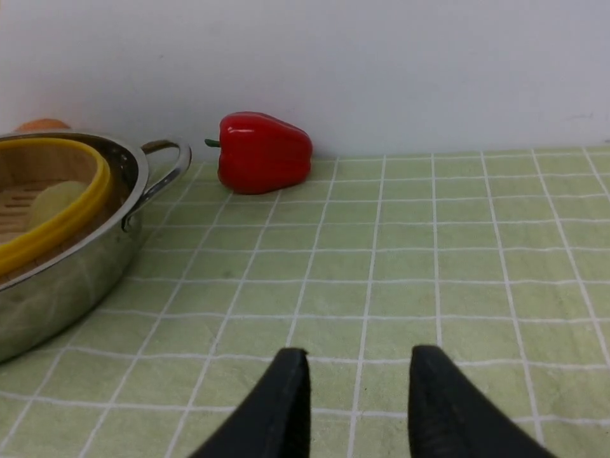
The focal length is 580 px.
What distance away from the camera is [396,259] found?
0.432 meters

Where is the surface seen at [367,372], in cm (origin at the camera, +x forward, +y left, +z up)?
(33.8, -3.7, -8.5)

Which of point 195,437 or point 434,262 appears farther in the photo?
point 434,262

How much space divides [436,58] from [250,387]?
338 millimetres

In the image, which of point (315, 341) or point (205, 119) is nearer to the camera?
point (315, 341)

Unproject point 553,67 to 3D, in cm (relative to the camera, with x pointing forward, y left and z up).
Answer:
(50.7, -22.1, 14.4)

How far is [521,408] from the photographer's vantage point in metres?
0.302

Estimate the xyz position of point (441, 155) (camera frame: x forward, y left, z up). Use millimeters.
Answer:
(572, -136, 74)

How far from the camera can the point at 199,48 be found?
0.546 metres

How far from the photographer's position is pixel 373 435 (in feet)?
0.987

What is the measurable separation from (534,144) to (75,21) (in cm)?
44.8

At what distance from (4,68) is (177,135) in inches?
6.87

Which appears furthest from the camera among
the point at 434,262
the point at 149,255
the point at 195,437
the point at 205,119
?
the point at 205,119

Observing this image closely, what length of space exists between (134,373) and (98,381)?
0.022m

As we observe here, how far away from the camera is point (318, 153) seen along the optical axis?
1.951ft

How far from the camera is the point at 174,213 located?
53.9cm

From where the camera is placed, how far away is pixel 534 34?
0.491m

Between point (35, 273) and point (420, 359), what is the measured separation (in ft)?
0.963

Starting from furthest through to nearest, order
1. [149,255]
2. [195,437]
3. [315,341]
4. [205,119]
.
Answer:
[205,119], [149,255], [315,341], [195,437]

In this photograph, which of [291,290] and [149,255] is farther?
[149,255]

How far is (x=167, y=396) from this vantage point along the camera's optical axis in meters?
0.346

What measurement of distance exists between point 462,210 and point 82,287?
29.8 cm

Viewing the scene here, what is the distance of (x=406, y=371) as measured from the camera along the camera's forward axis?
0.334 meters
